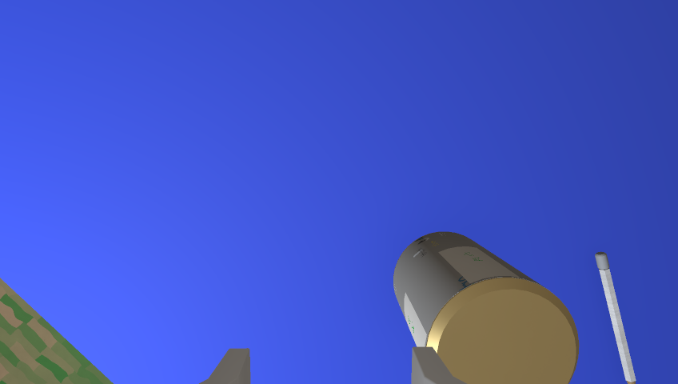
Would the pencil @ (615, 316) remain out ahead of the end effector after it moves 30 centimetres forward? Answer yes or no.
No
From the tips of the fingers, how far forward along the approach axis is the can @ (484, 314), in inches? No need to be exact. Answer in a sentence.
For the fingertips to be even with the can @ (484, 314), the arm must advance 1 inch.
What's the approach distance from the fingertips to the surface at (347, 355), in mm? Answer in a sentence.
In the gripper's forward direction, the gap from the tips to the surface at (347, 355) measures 136 millimetres.
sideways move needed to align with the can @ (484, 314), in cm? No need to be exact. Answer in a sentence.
To line the gripper up with the can @ (484, 314), it needs to move 7 centimetres right.
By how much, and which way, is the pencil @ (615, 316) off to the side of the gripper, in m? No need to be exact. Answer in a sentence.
The TCP must translate sideways to align with the pencil @ (615, 316), by 0.21 metres right.
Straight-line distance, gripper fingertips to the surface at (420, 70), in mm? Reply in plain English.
Straight-line range from the fingertips to the surface at (420, 70): 209 millimetres.
